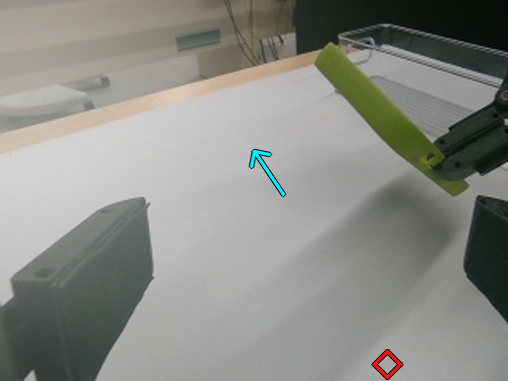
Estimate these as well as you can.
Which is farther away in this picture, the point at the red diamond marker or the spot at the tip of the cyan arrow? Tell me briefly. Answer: My answer is the spot at the tip of the cyan arrow.
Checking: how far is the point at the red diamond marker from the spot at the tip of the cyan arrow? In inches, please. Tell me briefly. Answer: It comes to 9.0 inches.
